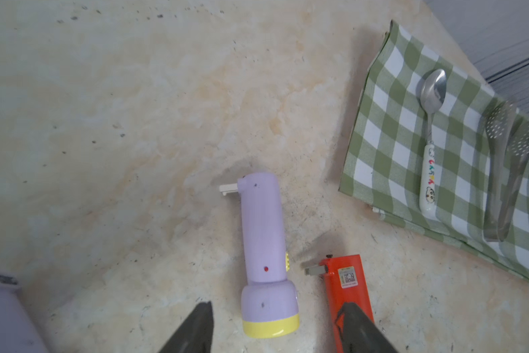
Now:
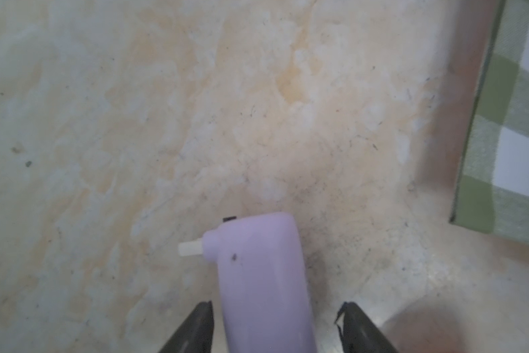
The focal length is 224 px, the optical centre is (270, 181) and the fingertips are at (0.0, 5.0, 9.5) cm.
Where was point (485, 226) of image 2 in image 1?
[350, 193]
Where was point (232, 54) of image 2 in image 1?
[249, 106]
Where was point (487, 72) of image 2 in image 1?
[352, 137]
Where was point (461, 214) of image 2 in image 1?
[341, 187]
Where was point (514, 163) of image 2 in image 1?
[361, 172]
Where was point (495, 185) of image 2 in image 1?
[354, 179]
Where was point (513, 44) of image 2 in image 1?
[360, 129]
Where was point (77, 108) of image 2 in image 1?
[159, 112]
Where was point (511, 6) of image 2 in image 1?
[360, 116]
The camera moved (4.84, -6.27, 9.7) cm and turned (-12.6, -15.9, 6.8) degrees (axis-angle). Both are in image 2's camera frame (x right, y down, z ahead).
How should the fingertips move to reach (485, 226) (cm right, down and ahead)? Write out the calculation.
In image 1: (350, 193)
Lens distortion: small
With the camera's turn undone = (350, 193) rotated by (12.6, 15.9, -6.8) degrees = (431, 126)
Disparity in y = 126 - 226 = -100 px
Pixels from centre = 126 - 181 = -55 px
Depth = (focal length · move down - pixels from centre · move ahead) / disparity = (224 · (-6.27) - (-55) · 9.7) / (-100) = (-1404.48 - (-533.5)) / (-100) = -870.98 / (-100) = 8.7 cm
Right of the camera = (x - centre x) · depth / focal length = (485 - 270) · 8.7 / 224 = 8.4 cm
Down from the camera = (y - centre y) · depth / focal length = (226 - 181) · 8.7 / 224 = 1.7 cm
From the fingertips = (right, down, depth) - fingertips = (8.4, 1.7, 8.7) - (0.0, 5.0, 9.5) = (8.4, -3.3, -0.8) cm
Is that point where the fingertips would close? no
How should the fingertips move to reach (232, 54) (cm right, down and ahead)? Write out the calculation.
In image 1: (249, 106)
Lens distortion: small
With the camera's turn undone = (249, 106) rotated by (12.6, 15.9, -6.8) degrees = (300, 44)
Disparity in x = 300 - 232 = 68 px
Pixels from centre = 300 - 270 = 30 px
Depth = (focal length · move right - pixels from centre · move ahead) / disparity = (224 · 4.84 - 30 · 9.7) / 68 = (1084.16 - 291) / 68 = 793.16 / 68 = 11.7 cm
Right of the camera ≈ -1.9 cm
Down from the camera ≈ -6.3 cm
From the fingertips = (right, down, depth) - fingertips = (-1.9, -6.3, 11.7) - (0.0, 5.0, 9.5) = (-1.9, -11.3, 2.2) cm
Is that point where the fingertips would close? no
